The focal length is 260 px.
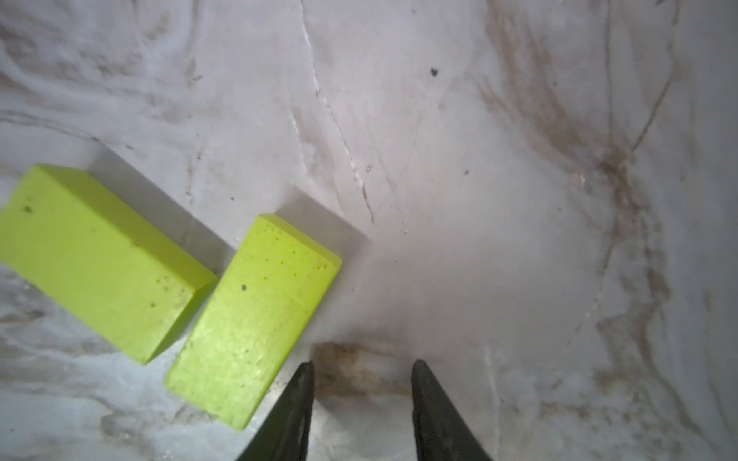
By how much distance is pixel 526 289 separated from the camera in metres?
0.097

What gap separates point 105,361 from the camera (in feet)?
0.315

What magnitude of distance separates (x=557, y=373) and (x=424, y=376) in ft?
0.185

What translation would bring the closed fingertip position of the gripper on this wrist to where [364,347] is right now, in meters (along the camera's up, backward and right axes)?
(0.009, -0.001, 0.000)

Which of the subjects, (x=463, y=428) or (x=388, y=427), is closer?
(x=463, y=428)

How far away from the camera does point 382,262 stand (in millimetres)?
95

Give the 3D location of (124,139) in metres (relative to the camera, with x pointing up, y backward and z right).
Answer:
(0.029, -0.091, -0.084)

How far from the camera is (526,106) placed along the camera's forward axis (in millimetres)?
92

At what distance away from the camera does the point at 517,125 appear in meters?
0.093

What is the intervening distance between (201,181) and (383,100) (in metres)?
0.070

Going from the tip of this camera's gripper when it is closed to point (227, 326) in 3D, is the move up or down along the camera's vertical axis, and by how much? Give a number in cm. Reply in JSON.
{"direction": "up", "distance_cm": 2.2}

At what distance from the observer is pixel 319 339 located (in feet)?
0.315

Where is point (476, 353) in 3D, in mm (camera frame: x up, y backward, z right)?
(-44, -98, 43)

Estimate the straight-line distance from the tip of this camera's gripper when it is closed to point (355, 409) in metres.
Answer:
0.014

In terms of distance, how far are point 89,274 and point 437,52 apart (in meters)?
0.131

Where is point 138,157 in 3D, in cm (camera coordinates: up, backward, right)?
(2.3, -9.2, -8.0)

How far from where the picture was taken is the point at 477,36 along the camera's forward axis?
9.0 cm

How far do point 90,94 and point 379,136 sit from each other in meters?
0.102

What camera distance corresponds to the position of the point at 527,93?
92mm

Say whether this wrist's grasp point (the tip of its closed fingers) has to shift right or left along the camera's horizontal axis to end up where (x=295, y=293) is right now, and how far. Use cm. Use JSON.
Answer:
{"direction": "left", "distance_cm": 2.2}

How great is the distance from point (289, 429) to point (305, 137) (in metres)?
0.082

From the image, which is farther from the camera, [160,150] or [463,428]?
[160,150]

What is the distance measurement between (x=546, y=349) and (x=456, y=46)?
0.356 feet

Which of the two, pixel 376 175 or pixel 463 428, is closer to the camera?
pixel 463 428

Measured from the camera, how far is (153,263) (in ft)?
0.259
